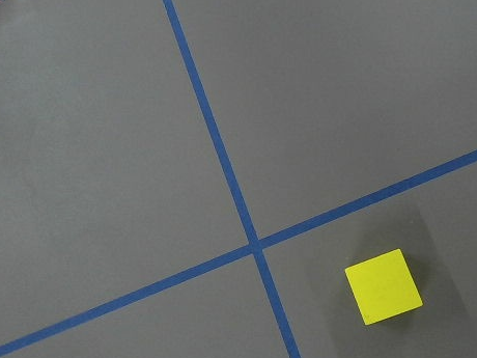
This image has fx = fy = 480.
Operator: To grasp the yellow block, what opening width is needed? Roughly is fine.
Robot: 5cm
